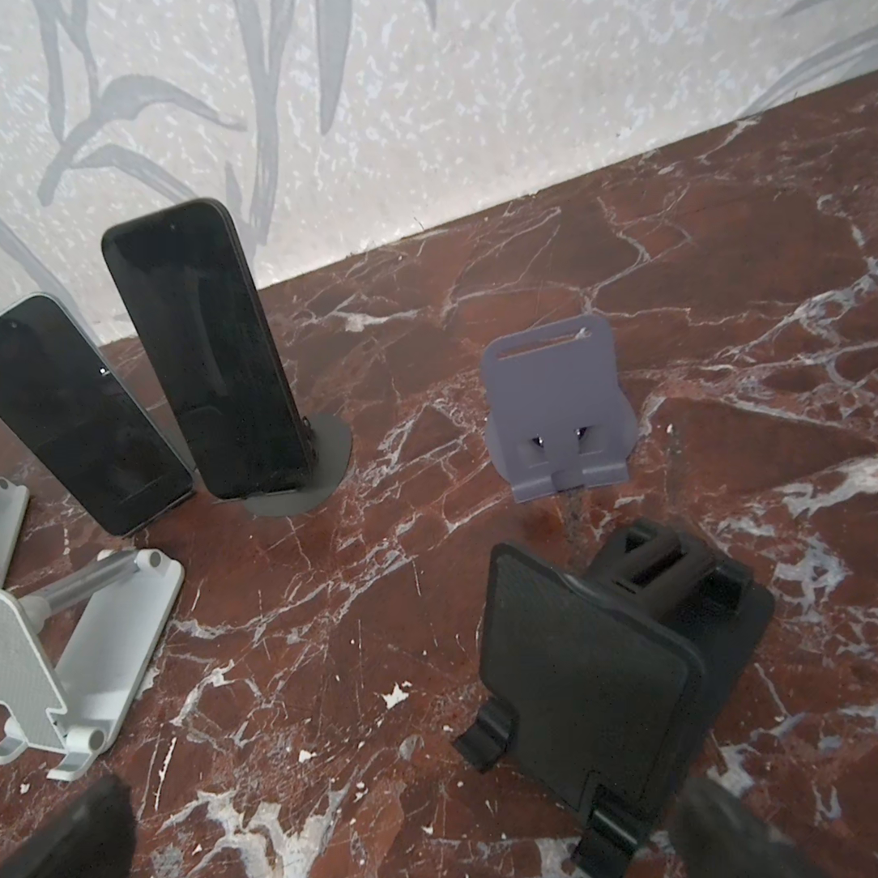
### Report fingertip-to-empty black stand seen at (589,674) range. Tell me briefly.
95 millimetres.

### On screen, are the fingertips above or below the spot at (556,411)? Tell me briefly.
In the photo, the fingertips are below the spot at (556,411).

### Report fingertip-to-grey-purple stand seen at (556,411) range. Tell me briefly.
204 millimetres.

